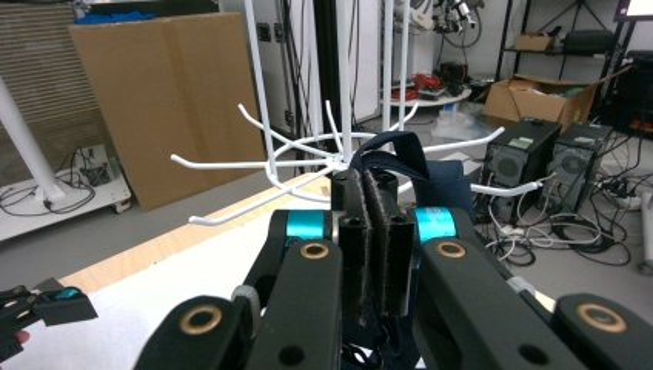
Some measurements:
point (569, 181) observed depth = 1.42 m
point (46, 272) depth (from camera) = 1.46 m
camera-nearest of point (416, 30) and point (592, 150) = point (592, 150)
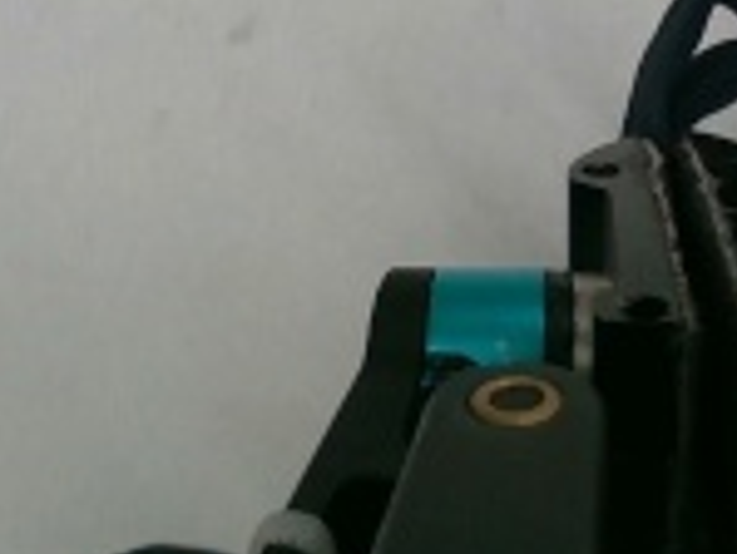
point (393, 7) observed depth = 0.15 m
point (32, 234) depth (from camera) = 0.15 m
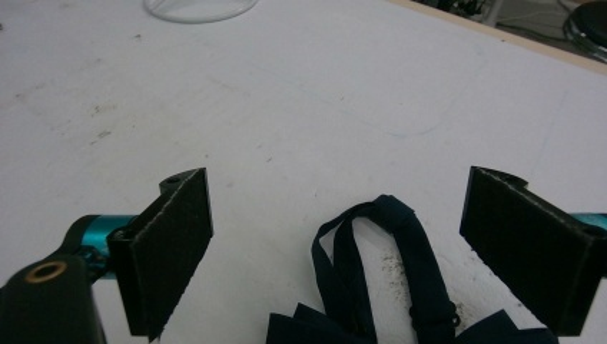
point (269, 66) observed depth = 0.29 m
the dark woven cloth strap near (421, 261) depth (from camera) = 0.16 m
